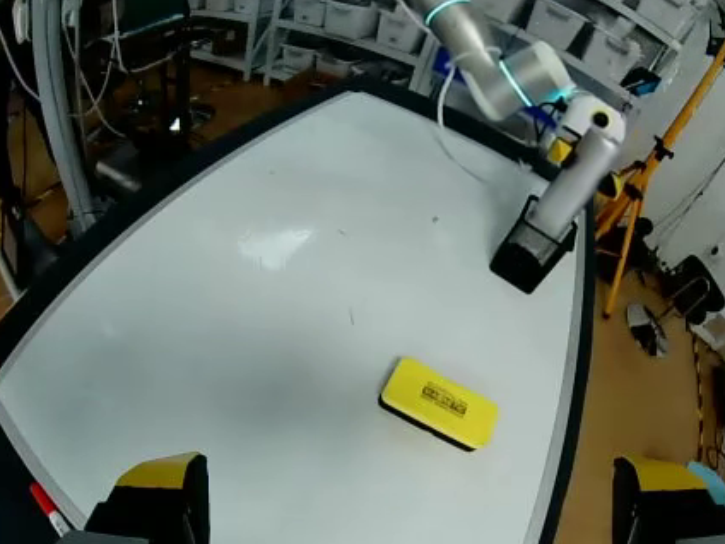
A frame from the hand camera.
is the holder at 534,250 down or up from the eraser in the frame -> up
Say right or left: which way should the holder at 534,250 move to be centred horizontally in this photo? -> left
